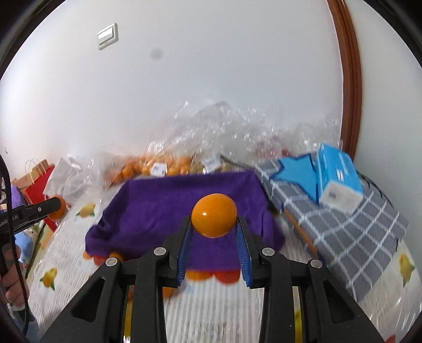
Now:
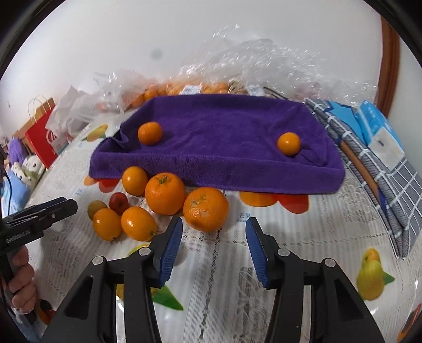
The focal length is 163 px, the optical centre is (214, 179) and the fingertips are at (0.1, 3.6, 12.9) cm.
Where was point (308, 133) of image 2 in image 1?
[253, 205]
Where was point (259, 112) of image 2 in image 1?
[213, 187]
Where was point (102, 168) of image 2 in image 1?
[94, 249]
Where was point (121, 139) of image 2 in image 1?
[105, 226]
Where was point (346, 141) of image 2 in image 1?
[288, 209]
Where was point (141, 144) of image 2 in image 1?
[120, 228]
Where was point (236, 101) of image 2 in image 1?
[192, 180]
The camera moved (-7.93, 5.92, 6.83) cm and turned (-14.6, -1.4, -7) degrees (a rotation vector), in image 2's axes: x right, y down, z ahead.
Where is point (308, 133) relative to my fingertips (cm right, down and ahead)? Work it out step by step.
Same point in image 1: (253, 205)
Lens distortion: too large to triangulate
Estimated depth ≈ 23.0 cm
Right of the camera ≈ 15.7 cm
Down from the camera ≈ -7.8 cm
From the fingertips = (right, down, depth) - fingertips = (15.7, -7.8, 23.0) - (0.1, 3.6, 12.9) = (15.6, -11.4, 10.1) cm
Is that point where the fingertips would close? no
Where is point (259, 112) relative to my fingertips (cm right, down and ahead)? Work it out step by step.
Same point in image 1: (213, 187)
Lens distortion: too large to triangulate
Estimated depth ≈ 29.2 cm
Right of the camera ≈ 9.0 cm
Down from the camera ≈ -13.3 cm
From the fingertips = (right, down, depth) - fingertips = (9.0, -13.3, 29.2) - (0.1, 3.6, 12.9) = (8.9, -16.9, 16.3) cm
Is that point where the fingertips would close? no
